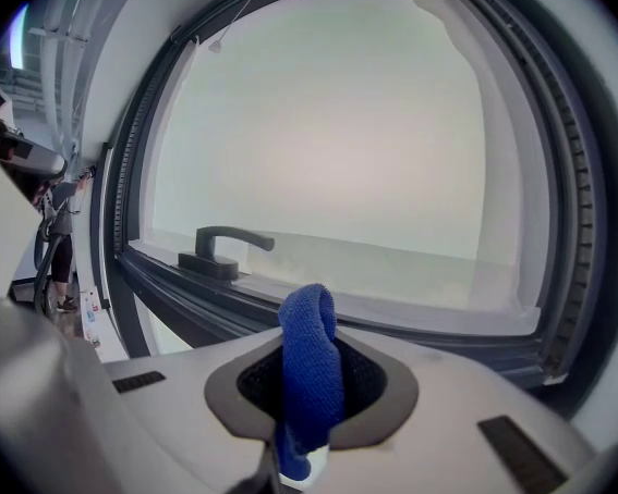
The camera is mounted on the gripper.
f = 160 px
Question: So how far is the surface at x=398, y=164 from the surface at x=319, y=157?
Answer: 0.082 metres.

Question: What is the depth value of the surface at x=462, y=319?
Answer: 0.105 metres.

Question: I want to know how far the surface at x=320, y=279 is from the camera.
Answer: 0.176 metres.

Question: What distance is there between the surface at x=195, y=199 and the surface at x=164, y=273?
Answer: 0.134 metres.

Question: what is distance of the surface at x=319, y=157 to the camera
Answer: 0.166 metres.

